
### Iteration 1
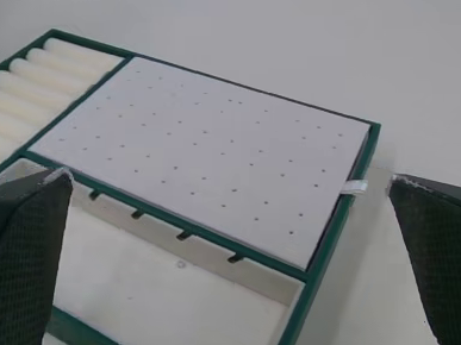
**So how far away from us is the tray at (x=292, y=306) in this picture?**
168 mm.

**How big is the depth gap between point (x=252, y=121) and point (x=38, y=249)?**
144 mm.

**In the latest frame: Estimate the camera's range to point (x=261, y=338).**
166 mm.

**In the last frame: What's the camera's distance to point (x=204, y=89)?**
240 mm.


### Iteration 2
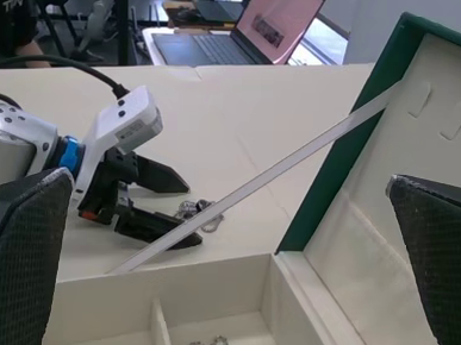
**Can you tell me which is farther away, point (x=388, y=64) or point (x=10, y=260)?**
Point (x=388, y=64).

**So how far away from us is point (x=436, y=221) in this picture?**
88 mm.

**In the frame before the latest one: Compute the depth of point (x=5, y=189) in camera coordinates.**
77 mm.

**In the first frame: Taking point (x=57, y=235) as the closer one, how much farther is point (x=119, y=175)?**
109 mm.


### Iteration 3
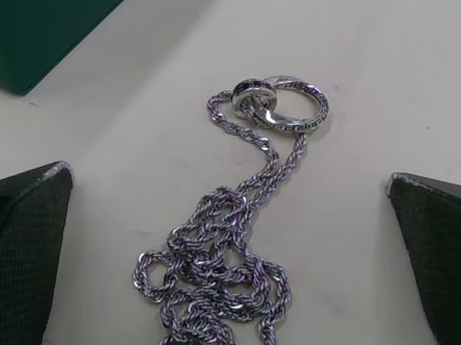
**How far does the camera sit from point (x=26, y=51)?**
110 mm.

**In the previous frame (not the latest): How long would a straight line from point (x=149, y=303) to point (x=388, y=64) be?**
202 mm.

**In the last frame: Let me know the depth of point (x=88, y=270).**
91 mm.

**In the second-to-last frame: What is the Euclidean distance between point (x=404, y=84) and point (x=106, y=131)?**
201 mm.

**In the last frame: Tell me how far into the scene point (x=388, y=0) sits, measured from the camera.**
151 mm.

